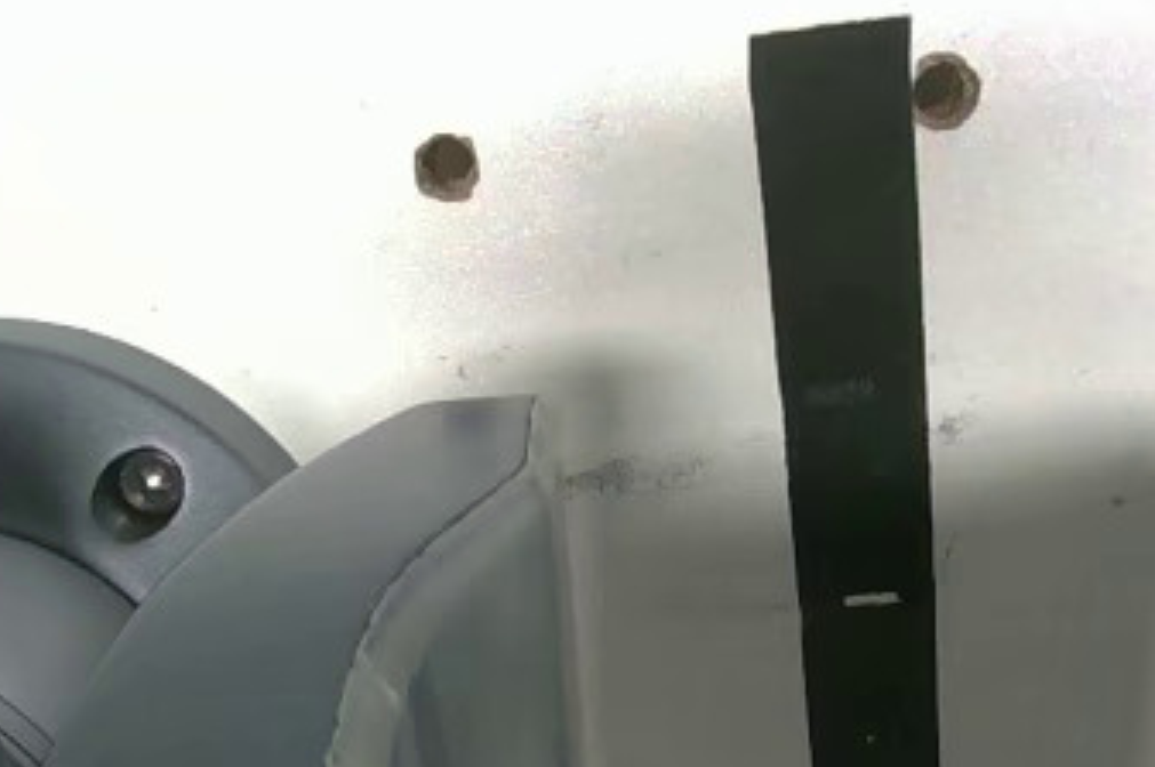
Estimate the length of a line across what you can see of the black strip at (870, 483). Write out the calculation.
True span ≈ 2.0 cm
Edges: (789, 488), (929, 481)
Span in the image = √((929 - 789)² + (488 - 481)²) = 140 px
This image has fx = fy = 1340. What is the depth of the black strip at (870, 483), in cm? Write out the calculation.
Depth = focal length · true span / span in the image = 1340 · 2.0 / 140 = 19.1 cm
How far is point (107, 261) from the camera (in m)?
0.185
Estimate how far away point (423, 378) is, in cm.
18.9
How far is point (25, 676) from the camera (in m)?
0.162
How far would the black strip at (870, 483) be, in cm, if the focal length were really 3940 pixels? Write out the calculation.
Depth = focal length · true span / span in the image = 3940 · 2.0 / 140 = 56.3 cm
